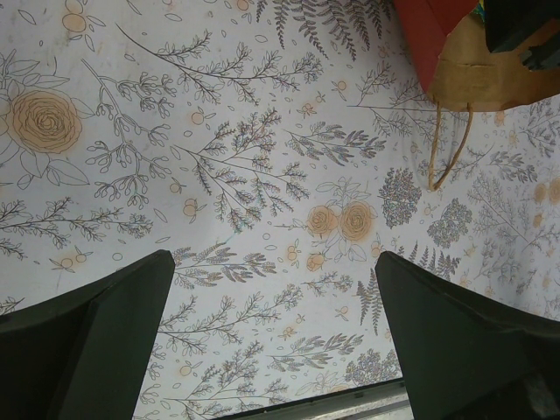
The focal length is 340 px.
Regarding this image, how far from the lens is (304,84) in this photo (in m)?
0.29

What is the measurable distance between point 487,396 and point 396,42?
0.33 meters

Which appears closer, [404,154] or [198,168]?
[198,168]

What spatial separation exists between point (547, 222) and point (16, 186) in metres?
0.62

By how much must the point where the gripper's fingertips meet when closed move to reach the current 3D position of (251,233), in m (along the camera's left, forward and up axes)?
(0.022, 0.137, 0.003)

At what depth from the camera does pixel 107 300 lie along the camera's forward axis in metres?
0.09

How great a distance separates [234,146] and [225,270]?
101mm

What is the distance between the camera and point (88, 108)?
0.729 feet

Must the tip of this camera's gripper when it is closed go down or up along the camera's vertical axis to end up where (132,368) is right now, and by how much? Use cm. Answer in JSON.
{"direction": "down", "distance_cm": 3.2}

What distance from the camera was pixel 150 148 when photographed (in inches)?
9.55

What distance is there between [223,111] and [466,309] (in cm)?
22.5

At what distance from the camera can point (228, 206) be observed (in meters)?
0.28

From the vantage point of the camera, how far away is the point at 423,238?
0.38 metres

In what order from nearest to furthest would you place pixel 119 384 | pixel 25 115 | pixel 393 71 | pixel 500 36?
pixel 119 384 → pixel 25 115 → pixel 500 36 → pixel 393 71

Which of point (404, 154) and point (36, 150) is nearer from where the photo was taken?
point (36, 150)

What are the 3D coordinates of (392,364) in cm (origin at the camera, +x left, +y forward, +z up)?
(-12.6, 38.6, -17.1)

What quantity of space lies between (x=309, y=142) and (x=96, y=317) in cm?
24.0

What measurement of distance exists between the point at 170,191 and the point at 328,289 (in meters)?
0.17

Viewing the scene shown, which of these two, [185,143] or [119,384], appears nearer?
[119,384]

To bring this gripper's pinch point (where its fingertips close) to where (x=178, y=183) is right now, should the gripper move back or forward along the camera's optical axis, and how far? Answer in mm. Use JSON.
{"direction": "forward", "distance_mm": 105}

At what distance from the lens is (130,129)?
23.5cm

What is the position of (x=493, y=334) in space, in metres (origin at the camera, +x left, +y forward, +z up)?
(-0.044, 0.070, -0.025)

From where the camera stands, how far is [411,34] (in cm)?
30.0

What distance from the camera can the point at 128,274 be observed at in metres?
0.11

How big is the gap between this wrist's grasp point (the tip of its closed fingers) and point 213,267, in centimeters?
13.9

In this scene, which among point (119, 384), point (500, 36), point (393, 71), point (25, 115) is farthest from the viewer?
point (393, 71)

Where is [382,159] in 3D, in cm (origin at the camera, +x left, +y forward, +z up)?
(-10.0, 33.7, 5.5)
